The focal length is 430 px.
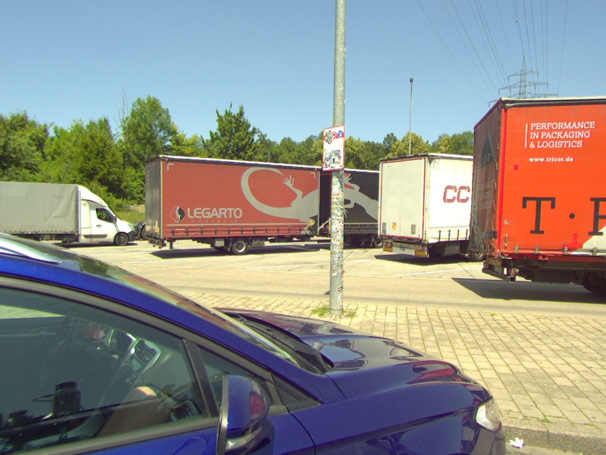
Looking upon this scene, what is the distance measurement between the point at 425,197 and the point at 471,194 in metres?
6.82

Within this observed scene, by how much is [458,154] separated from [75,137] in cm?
3997

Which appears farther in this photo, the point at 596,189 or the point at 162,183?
the point at 162,183

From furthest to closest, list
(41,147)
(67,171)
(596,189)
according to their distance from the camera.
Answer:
(41,147) → (67,171) → (596,189)

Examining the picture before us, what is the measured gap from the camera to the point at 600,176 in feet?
29.3

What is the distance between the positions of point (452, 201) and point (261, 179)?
9976 millimetres

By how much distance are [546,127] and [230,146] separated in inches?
1468

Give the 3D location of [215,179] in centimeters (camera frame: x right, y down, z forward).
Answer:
(-376, -195, 1822)

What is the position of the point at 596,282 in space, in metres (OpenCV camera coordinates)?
(5.90, 1.08, 9.05)

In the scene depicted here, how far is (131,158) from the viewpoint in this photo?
43.2m

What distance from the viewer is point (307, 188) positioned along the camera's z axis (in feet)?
68.6

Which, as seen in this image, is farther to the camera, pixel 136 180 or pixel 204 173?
pixel 136 180

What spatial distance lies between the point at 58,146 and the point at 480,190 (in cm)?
4417

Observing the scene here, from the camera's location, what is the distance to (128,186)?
1537 inches

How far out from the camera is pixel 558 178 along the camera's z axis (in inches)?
356

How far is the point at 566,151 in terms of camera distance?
9032 millimetres

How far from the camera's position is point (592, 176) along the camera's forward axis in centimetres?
895

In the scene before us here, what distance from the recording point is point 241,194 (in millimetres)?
18913

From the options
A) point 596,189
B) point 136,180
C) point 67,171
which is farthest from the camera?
point 136,180

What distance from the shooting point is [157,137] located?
46804 mm

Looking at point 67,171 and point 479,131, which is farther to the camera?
point 67,171

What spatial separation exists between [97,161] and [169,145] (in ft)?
25.0

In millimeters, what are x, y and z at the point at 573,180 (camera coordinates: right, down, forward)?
(5417, -912, 8996)
